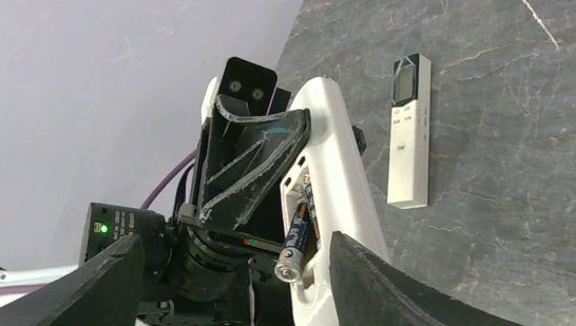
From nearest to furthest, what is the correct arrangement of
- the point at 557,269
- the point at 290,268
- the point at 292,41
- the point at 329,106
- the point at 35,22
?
the point at 290,268
the point at 329,106
the point at 557,269
the point at 35,22
the point at 292,41

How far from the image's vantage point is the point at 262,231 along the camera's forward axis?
24.9 cm

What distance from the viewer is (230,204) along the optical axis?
228 millimetres

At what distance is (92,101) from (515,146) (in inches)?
20.88

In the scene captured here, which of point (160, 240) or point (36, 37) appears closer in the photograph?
point (160, 240)

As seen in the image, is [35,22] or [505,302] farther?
[35,22]

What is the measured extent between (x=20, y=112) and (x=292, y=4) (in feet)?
1.448

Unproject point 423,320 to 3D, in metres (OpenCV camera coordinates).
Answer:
(0.023, 0.027, 0.080)

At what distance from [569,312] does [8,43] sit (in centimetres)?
65.2

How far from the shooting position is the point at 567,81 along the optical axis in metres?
0.377

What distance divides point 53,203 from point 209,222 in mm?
514

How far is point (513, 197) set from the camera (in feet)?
1.250

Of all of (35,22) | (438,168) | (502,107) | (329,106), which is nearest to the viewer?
(329,106)

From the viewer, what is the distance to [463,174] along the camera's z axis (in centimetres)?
41.9

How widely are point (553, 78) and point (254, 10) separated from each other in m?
0.456

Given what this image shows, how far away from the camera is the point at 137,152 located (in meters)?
0.691

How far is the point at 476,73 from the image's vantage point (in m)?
0.441

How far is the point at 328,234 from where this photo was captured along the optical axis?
0.166m

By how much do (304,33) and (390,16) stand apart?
0.533ft

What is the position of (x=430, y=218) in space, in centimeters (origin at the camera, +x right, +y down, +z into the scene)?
(12.9, 5.2, 43.0)

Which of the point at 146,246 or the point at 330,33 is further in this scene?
the point at 330,33

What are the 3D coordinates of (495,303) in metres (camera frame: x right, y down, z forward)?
(0.160, 0.110, 0.365)

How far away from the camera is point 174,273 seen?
0.331 meters
